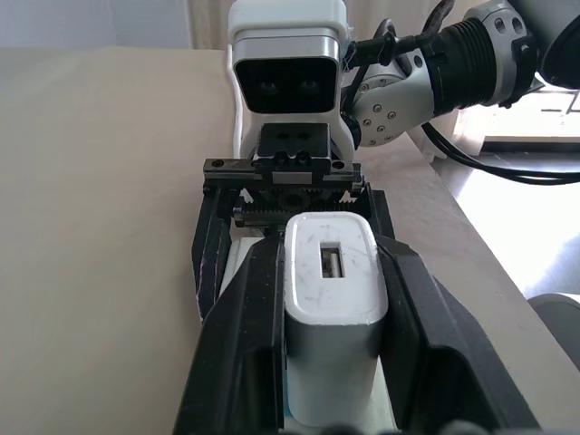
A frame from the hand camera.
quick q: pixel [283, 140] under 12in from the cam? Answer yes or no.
Yes
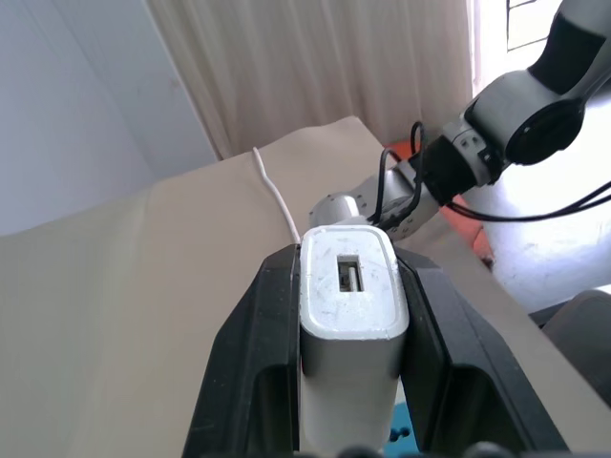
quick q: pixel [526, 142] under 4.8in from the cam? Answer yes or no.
No
